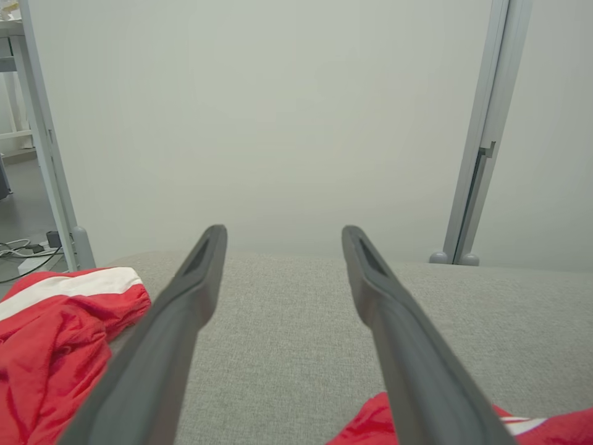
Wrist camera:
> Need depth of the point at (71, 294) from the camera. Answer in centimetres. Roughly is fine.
29 centimetres
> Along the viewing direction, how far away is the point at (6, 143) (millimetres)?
2554 millimetres
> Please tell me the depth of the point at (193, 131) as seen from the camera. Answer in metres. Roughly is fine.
0.69 metres
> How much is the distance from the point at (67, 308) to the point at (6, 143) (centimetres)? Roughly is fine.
341 centimetres
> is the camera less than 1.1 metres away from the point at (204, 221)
Yep
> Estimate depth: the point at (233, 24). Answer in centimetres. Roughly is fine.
59 centimetres
